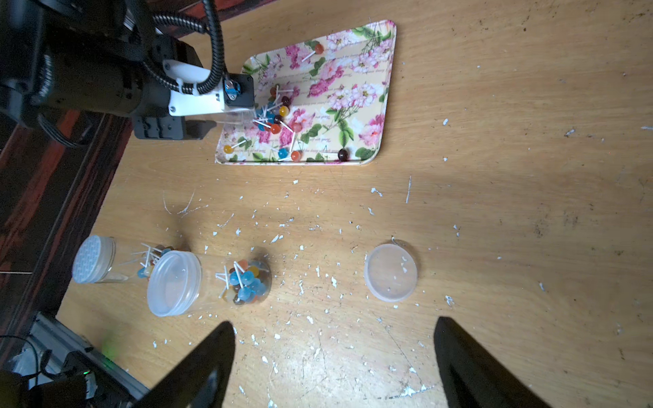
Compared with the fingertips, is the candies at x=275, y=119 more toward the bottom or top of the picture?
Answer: top
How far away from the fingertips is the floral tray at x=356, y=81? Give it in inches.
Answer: about 12.7 in
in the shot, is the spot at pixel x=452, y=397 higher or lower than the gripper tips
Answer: lower
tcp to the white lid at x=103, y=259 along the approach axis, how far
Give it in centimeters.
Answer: about 15.6 cm
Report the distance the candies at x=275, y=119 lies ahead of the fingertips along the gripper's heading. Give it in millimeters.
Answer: about 328 mm
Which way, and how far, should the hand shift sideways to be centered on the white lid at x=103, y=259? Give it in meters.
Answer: 0.281 m left
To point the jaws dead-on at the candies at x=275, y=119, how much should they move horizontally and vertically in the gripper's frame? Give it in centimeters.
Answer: 9.3 cm left, 3.4 cm up
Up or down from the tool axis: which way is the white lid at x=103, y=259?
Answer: down
